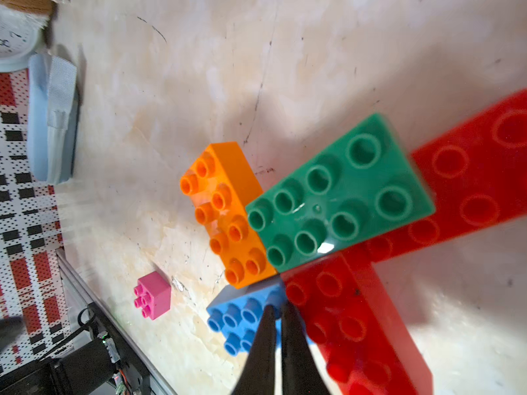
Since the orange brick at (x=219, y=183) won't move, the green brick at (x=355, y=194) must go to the left in the image to meet it.
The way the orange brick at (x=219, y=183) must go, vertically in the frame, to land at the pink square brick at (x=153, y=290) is down.
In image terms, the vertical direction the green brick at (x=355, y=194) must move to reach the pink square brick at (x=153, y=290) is down.
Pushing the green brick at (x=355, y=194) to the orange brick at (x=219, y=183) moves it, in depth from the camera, farther
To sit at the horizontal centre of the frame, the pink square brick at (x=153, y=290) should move right.
